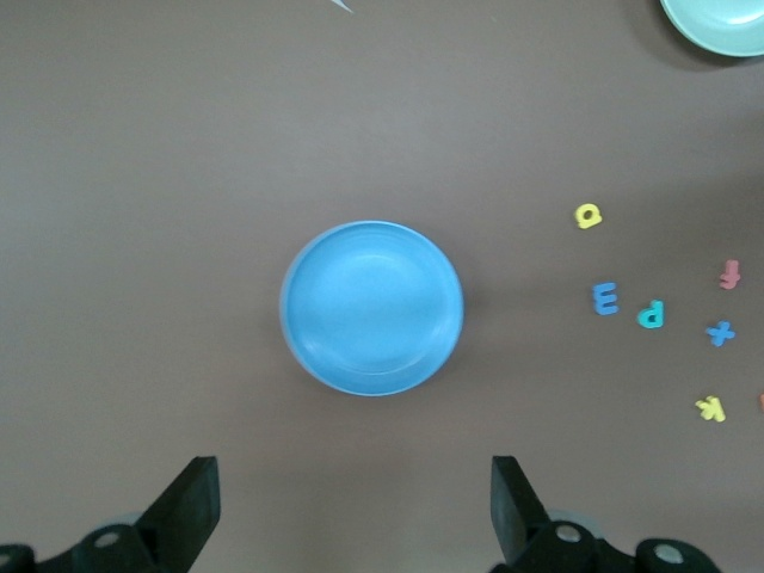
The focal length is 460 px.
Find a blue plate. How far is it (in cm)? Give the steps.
Pixel: (371, 307)
Opposite edges: (279, 308), (463, 308)
Span in the image = 463 − 279 = 184 px
True span ≈ 20.0 cm
Depth = focal length × true span ÷ span in the image = 460 × 20.0 ÷ 184 = 50.0 cm
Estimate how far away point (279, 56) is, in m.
0.481
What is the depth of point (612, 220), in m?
0.513
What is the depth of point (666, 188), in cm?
50.7
